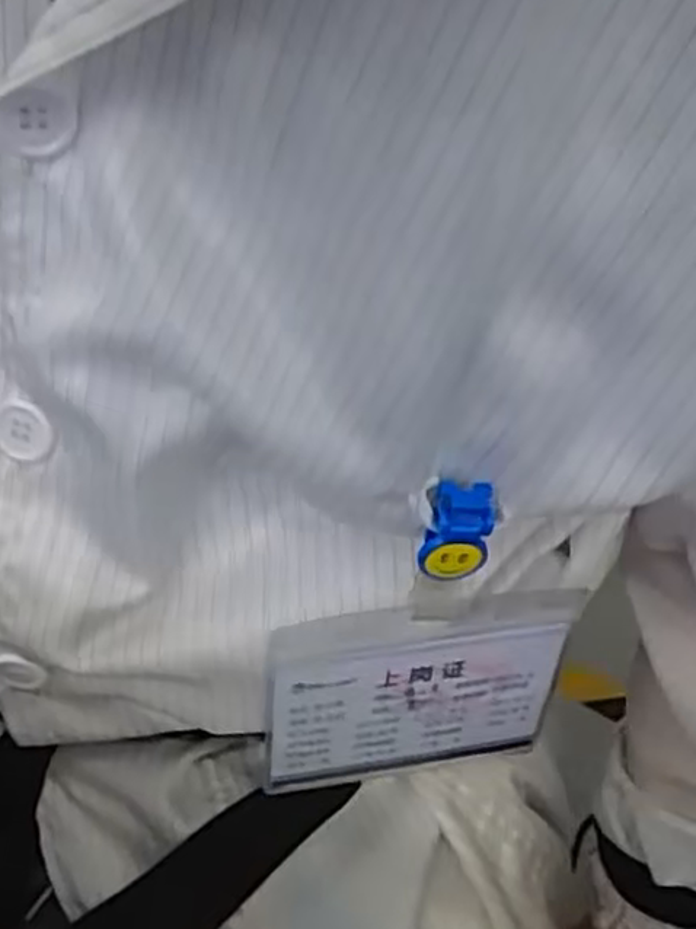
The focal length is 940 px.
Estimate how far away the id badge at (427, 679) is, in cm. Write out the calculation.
Endpoints: (266, 790), (585, 595)
Physical span ≈ 12.0 cm
Apparent span = √((585 − 266)² + (790 − 595)²) = 374 px
Depth = focal length × physical span / apparent span = 940 × 12.0 / 374 = 30.2 cm
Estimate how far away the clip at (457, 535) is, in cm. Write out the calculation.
Endpoints: (449, 477), (449, 581)
Physical span ≈ 2.8 cm
Apparent span = 581 − 477 = 104 px
Depth = focal length × physical span / apparent span = 940 × 2.8 / 104 = 25.3 cm
